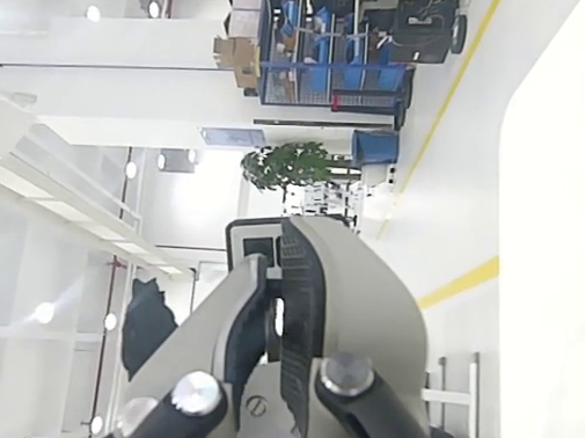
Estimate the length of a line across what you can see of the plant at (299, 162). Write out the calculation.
Physical span ≈ 105.4 cm
Edge pixels: (243, 172), (330, 158)
Apparent span = √((330 − 243)² + (172 − 158)²) = 88 px
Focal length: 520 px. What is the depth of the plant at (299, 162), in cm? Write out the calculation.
Depth = focal length × physical span ÷ apparent span = 520 × 105.4 ÷ 88 = 622.8 cm
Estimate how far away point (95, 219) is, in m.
6.86
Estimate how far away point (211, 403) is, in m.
0.08
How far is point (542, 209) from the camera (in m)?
0.49
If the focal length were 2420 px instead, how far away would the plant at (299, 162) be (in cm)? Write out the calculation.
Depth = focal length × physical span ÷ apparent span = 2420 × 105.4 ÷ 88 = 2898.5 cm
